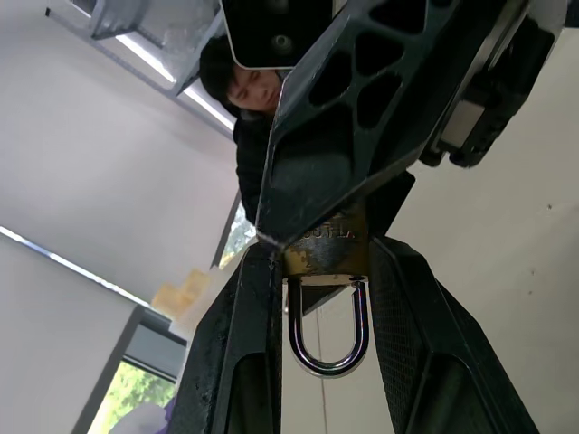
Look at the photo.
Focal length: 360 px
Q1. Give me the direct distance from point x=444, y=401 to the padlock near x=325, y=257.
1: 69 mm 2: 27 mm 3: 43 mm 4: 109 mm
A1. 3

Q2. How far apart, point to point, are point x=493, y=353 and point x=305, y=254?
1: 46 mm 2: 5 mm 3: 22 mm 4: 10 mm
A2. 1

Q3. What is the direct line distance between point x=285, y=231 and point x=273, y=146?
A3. 20 mm

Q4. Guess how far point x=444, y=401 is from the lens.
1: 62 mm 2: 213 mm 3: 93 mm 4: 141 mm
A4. 1

